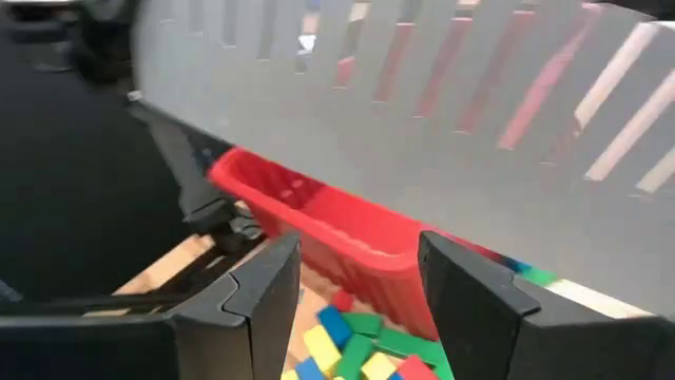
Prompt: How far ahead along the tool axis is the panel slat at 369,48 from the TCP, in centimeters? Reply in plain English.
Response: The panel slat at 369,48 is 10.5cm ahead.

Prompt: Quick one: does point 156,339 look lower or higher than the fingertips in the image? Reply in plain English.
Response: In the image, point 156,339 appears lower than the fingertips.

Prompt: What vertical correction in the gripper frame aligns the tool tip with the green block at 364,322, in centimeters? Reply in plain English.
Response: Move 29.7cm down.

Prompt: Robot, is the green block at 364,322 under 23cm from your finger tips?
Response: no

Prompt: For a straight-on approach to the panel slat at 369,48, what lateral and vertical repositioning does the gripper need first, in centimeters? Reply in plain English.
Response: Jog 0.9cm right and 6.3cm up.

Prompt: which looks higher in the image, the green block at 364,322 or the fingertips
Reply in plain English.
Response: In the image, the fingertips appear higher than the green block at 364,322.

